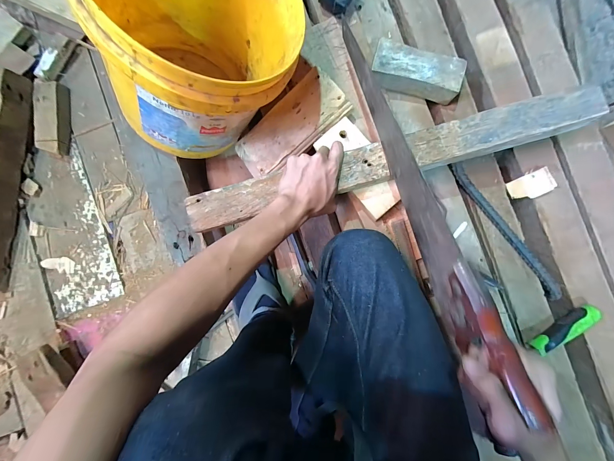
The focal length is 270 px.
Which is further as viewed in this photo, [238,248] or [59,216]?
[59,216]

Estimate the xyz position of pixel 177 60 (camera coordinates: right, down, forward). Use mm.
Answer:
(-260, -342, 533)

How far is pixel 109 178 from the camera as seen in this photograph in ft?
2.15

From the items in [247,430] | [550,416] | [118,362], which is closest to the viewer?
[247,430]

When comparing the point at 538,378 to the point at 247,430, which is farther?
the point at 538,378

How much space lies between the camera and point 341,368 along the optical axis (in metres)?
0.40

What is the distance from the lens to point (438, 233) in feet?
1.02

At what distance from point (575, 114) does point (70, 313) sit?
106.9cm

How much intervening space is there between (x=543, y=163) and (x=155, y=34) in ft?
2.49

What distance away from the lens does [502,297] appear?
0.49 meters

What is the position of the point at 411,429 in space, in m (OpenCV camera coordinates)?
(0.129, 0.244, 0.325)

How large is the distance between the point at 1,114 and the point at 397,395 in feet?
3.09

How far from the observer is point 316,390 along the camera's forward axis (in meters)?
0.42

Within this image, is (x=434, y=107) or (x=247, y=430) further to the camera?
(x=434, y=107)

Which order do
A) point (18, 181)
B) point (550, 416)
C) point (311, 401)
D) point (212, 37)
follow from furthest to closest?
point (18, 181) → point (212, 37) → point (311, 401) → point (550, 416)

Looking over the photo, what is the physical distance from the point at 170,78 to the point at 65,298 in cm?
65.9

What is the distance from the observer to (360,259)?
1.212 ft

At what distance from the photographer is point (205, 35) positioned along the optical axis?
1.659 ft

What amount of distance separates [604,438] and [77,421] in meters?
0.82

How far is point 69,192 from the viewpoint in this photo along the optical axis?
65.1 cm

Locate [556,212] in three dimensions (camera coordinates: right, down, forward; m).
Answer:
(0.461, -0.033, 0.489)

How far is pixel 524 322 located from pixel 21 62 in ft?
3.96

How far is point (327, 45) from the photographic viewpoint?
495mm
